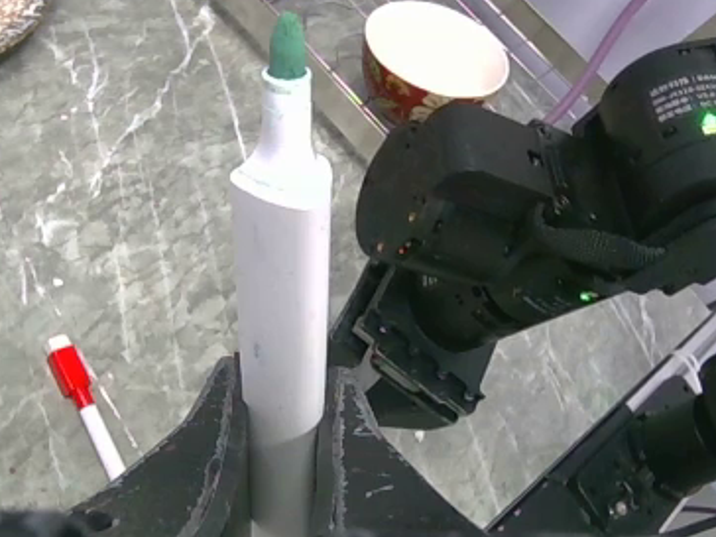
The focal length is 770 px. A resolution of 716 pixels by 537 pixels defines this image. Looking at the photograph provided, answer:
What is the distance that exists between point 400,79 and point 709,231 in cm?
32.9

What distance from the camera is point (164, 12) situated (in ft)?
1.910

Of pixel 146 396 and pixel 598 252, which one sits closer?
pixel 598 252

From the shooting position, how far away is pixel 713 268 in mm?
292

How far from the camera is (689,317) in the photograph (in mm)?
759

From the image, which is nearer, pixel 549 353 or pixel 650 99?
pixel 650 99

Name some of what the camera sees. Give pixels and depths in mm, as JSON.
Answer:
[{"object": "green-tipped pen", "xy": [278, 237], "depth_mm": 93}]

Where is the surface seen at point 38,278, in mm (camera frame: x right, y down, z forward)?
(-176, 5, 417)

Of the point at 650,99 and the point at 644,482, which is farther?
the point at 644,482

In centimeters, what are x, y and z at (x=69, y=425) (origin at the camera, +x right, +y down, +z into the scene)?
(-14.7, 8.0, 38.5)

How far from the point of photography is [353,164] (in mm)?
604

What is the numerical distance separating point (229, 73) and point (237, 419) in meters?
0.510

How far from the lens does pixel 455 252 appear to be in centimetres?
30.3

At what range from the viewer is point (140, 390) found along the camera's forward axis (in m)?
0.416

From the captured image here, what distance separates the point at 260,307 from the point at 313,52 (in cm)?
57.4

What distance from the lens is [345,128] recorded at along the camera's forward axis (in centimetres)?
60.0

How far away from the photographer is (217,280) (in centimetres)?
48.0

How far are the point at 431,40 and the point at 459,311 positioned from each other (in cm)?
30.9
